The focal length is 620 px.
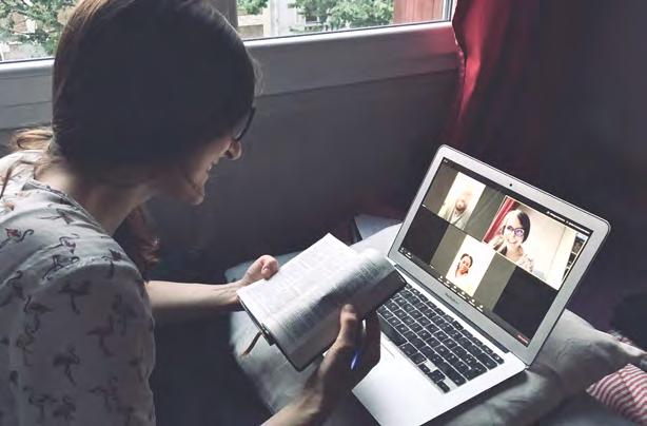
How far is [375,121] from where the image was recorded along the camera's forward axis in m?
1.51

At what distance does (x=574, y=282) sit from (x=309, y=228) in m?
0.79

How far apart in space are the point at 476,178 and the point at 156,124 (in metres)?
0.55

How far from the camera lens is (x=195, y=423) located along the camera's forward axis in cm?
85

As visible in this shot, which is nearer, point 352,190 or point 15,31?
point 15,31

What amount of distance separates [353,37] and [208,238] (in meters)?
0.55

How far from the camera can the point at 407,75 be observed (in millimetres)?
1479

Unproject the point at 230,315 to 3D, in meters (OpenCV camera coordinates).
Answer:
(-0.16, 0.17, 1.04)

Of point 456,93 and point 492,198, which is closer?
point 492,198

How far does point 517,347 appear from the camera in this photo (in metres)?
0.89

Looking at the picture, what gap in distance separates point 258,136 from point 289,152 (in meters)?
0.09

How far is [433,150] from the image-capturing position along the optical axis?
1.60 metres

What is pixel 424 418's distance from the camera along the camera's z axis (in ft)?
2.63

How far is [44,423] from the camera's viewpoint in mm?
589

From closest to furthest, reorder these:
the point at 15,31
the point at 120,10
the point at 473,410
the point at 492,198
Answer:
the point at 120,10 < the point at 473,410 < the point at 492,198 < the point at 15,31

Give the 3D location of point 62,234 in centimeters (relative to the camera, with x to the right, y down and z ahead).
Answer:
(-26, 2, 61)

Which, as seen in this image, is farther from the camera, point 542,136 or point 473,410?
point 542,136

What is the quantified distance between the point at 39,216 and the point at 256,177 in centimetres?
79

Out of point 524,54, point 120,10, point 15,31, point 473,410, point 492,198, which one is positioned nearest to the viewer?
point 120,10

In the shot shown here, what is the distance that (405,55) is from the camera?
1.45 metres

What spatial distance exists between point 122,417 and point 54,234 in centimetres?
19

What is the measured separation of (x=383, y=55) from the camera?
1.42 m

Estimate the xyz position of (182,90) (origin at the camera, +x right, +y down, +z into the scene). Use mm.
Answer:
(-148, -129, 656)
